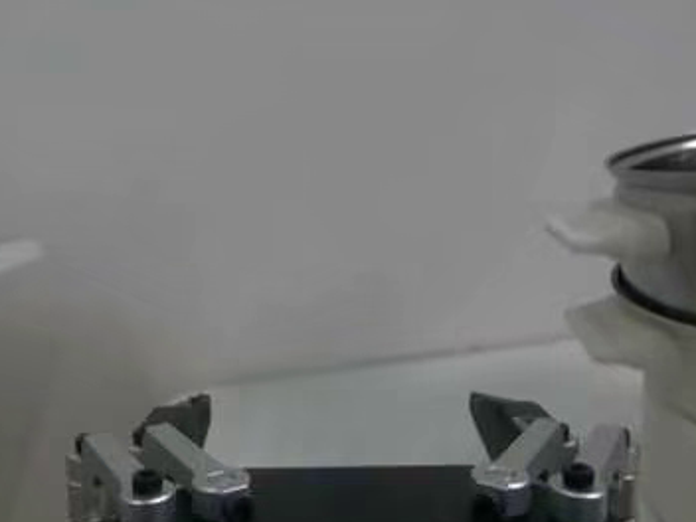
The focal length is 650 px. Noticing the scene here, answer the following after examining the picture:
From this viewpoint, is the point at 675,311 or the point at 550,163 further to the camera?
the point at 550,163

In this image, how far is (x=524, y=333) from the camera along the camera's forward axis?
73.6cm

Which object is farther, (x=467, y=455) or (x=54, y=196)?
(x=54, y=196)

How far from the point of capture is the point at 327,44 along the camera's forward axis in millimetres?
683

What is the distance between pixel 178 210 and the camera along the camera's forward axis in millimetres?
724

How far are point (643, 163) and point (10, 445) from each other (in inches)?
30.40

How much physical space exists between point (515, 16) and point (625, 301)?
16.15 inches

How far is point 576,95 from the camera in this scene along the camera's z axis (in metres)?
0.684

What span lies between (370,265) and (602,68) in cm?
31.5

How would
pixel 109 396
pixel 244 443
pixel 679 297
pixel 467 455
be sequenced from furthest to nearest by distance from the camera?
1. pixel 109 396
2. pixel 244 443
3. pixel 467 455
4. pixel 679 297

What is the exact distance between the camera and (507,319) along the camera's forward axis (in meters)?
0.734

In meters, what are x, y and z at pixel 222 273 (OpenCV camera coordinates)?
(-0.145, 0.015, 0.737)

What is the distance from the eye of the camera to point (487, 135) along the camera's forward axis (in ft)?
2.282

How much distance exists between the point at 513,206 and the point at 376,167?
0.500ft

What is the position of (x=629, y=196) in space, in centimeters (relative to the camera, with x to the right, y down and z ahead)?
(14.7, -3.4, 35.0)

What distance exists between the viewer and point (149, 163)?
2.345ft

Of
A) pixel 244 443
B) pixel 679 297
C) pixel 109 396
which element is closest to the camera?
pixel 679 297

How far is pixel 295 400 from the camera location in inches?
26.66

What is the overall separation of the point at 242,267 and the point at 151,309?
12.1 cm

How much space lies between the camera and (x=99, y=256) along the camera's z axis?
2.421ft

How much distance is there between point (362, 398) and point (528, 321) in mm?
212

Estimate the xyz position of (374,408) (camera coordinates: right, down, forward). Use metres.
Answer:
(0.024, 0.141, 0.629)

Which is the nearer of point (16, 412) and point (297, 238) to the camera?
point (297, 238)
